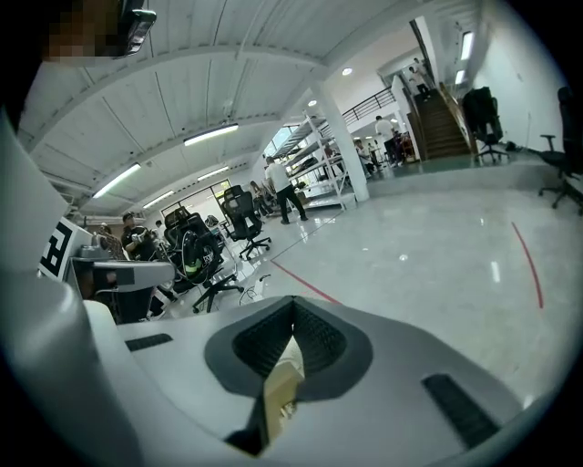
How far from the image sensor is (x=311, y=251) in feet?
5.296

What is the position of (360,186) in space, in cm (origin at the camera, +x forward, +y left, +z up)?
(249.2, -131.3, 87.5)

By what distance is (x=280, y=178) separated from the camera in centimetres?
287.3

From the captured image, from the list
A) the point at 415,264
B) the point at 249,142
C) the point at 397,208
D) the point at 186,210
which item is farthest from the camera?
the point at 249,142

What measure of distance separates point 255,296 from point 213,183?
4.899 m

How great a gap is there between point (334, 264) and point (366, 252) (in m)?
0.309

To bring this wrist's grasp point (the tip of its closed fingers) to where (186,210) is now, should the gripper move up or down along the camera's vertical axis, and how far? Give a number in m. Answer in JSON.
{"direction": "up", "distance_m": 0.295}

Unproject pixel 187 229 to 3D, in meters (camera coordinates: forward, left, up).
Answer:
(1.348, 1.226, 0.016)

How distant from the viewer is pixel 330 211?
9.389ft

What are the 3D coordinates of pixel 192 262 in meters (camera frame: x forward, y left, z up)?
(1.046, 0.900, -0.280)

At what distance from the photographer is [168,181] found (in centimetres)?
331.9

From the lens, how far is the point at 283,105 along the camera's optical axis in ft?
9.095

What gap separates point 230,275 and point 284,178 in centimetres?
224.3

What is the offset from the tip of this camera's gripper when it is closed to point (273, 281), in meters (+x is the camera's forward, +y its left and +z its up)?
(1.227, 0.196, -0.459)

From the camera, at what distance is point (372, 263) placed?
989 millimetres

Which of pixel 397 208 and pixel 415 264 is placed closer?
pixel 415 264

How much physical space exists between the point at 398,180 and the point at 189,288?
319.6 centimetres

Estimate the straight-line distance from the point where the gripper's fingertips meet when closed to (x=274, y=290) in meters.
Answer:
1.205

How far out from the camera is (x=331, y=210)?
9.538 ft

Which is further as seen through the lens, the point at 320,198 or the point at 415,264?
the point at 320,198

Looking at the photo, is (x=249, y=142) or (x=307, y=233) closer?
(x=307, y=233)

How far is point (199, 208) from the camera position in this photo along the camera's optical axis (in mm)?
4431

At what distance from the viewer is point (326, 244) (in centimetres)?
159.4

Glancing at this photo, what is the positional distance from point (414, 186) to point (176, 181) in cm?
600.8

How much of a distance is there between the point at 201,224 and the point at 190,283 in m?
0.727

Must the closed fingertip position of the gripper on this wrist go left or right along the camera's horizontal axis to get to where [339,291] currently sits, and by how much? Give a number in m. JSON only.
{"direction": "right", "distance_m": 0.326}

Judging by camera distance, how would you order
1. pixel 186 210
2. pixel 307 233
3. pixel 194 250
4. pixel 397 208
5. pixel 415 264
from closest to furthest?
pixel 415 264
pixel 194 250
pixel 186 210
pixel 397 208
pixel 307 233
